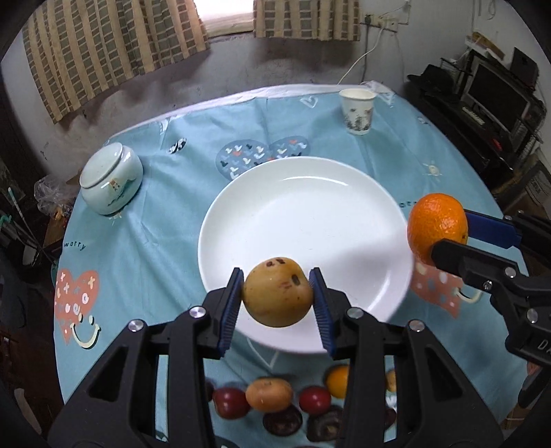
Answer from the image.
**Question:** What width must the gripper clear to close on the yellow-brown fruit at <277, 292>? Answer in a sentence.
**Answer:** The physical width of the yellow-brown fruit at <277, 292> comes out to 3 centimetres.

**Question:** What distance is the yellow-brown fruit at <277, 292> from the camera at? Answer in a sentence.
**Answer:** In this image, the depth of the yellow-brown fruit at <277, 292> is roughly 9 centimetres.

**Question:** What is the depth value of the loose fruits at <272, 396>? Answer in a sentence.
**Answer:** The z-distance from the camera to the loose fruits at <272, 396> is 14 centimetres.

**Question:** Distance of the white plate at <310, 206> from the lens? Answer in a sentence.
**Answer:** The z-distance from the camera to the white plate at <310, 206> is 28 centimetres.

